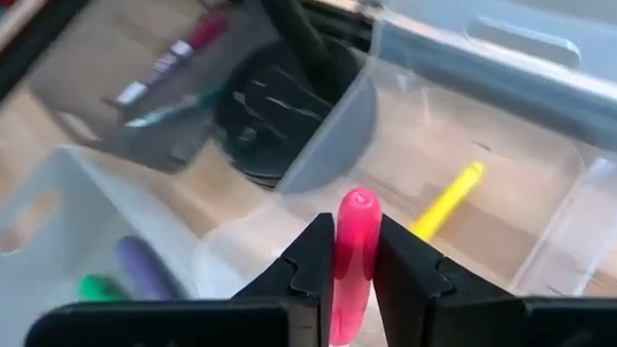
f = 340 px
range to point (197, 169): 30.4 centimetres.
d(point (11, 108), point (238, 73)): 37.8 centimetres.
deeper of point (328, 102) and point (383, 267): Point (328, 102).
distance from point (383, 267) to point (361, 35): 22.3 centimetres.
